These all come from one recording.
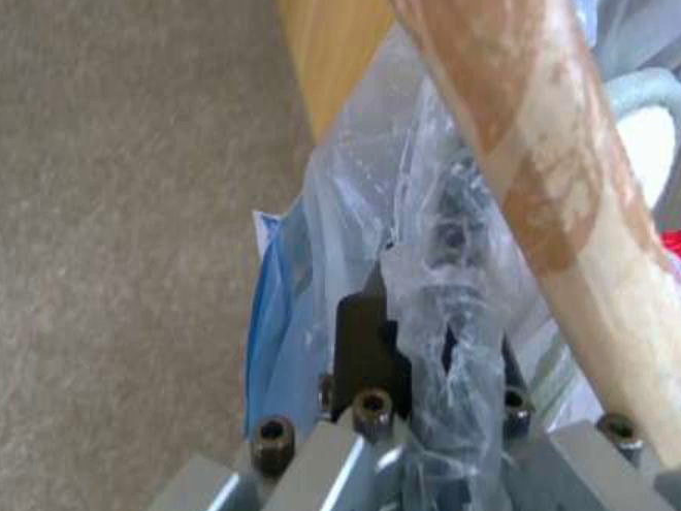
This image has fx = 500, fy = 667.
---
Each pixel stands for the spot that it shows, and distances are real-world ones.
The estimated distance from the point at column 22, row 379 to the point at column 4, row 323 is 0.036m.
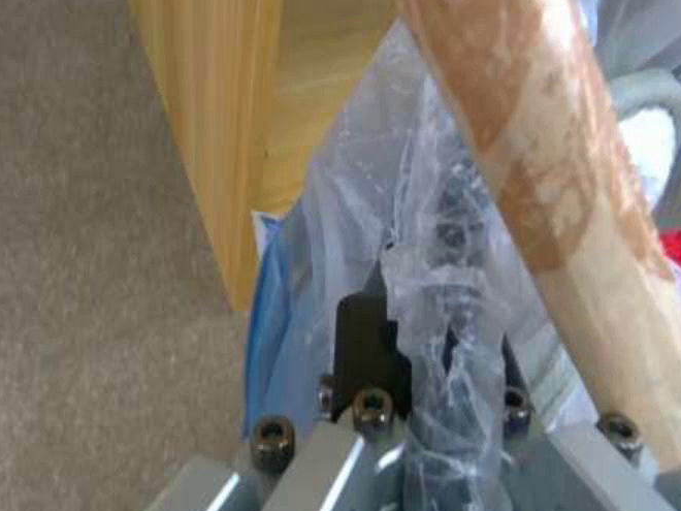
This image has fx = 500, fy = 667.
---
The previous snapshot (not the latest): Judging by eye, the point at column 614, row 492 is 0.074m from the camera.
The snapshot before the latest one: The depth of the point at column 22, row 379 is 0.373m.
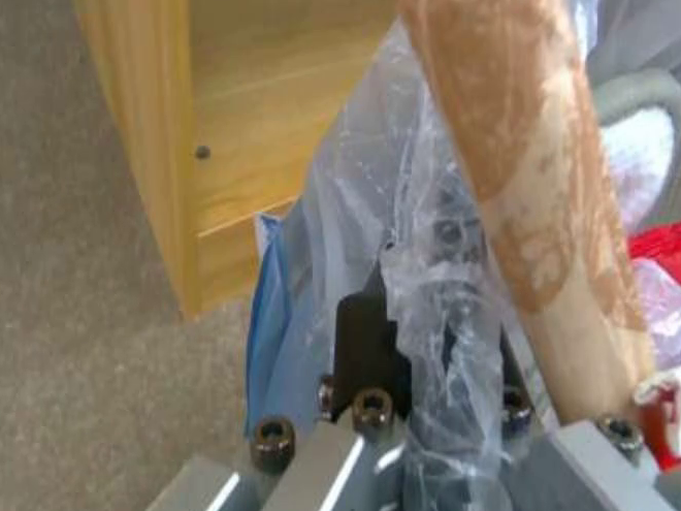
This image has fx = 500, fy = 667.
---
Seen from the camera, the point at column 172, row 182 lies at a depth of 0.402m.
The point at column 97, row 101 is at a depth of 0.615m.
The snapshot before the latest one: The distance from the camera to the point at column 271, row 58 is 0.340m.
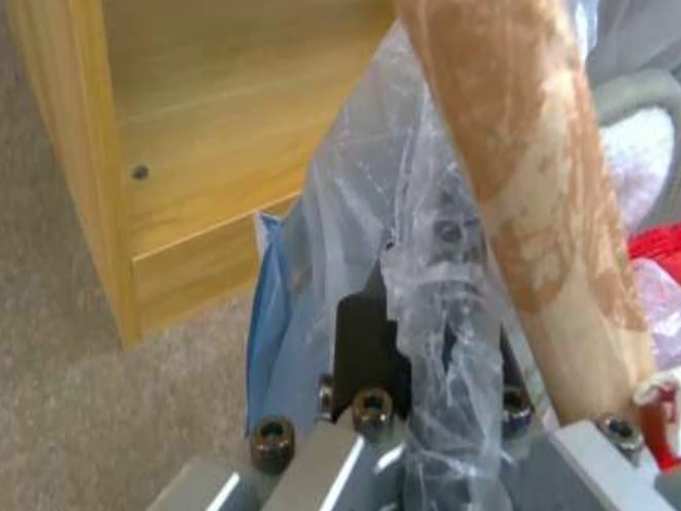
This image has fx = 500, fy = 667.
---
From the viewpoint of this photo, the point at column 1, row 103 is 0.588m away.
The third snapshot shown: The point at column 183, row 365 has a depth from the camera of 0.478m.
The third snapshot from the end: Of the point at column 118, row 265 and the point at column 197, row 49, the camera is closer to the point at column 197, row 49.
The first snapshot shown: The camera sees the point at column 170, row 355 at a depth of 0.402m.
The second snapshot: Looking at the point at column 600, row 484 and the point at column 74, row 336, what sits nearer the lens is the point at column 600, row 484.
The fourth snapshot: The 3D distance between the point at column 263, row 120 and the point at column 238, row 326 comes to 0.162m.
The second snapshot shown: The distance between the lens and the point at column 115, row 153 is 0.564m.
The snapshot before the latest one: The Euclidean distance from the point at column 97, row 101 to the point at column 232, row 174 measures 0.246m.
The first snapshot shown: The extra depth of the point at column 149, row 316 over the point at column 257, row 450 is 0.315m.
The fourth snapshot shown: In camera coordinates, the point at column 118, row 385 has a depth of 0.455m.
